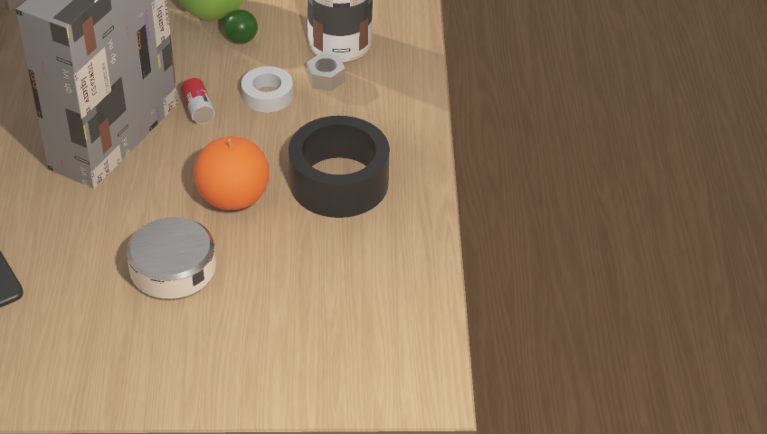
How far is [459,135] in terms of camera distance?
2.549m

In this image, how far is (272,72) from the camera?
5.251ft

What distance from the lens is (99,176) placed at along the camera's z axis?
1491 mm

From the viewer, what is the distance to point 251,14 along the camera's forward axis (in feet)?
5.410

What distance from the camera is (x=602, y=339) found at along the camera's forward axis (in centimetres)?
222.5

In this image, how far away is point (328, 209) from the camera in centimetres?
146.2

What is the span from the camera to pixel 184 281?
4.493 feet

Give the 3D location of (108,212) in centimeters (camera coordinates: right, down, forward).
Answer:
(-28.3, -0.5, 146.9)

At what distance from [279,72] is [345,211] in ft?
0.724

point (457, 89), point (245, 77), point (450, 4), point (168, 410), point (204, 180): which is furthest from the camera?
point (450, 4)

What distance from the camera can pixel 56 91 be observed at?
1414 millimetres

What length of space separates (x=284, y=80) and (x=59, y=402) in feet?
1.545

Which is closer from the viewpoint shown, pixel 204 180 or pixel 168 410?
pixel 168 410

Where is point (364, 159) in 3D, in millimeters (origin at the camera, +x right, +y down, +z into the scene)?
(-21, -61, 1521)

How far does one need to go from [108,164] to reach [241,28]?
0.807 feet

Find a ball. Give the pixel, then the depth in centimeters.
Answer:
(240, 26), 163.6 centimeters

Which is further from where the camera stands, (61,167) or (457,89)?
(457,89)

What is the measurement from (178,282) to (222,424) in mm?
157

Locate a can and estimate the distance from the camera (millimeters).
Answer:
(171, 258), 1379 millimeters
